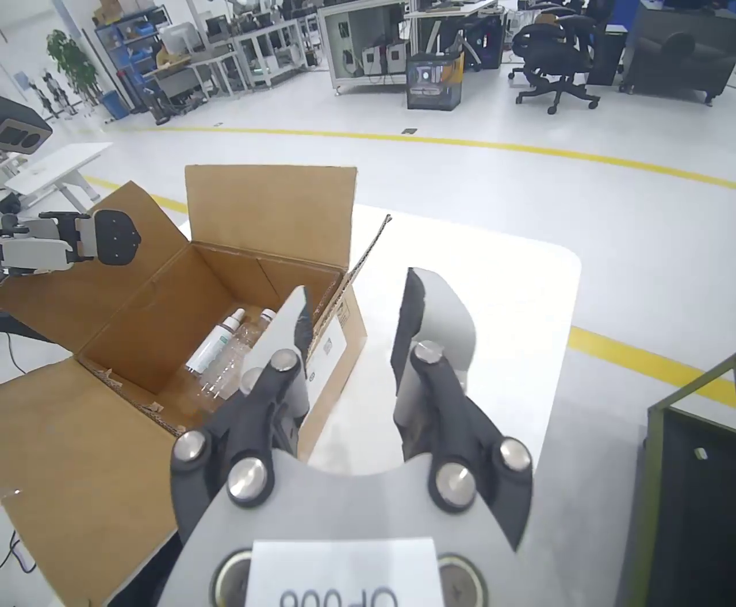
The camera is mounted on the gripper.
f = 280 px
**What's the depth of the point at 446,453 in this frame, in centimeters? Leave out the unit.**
6.1

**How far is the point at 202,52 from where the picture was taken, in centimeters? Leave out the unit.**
385.5

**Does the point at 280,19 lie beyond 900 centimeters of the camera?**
no

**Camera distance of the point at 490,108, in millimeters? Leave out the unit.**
2385

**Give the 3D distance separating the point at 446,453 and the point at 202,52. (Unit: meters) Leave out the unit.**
5.749

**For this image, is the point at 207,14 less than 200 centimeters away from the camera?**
no

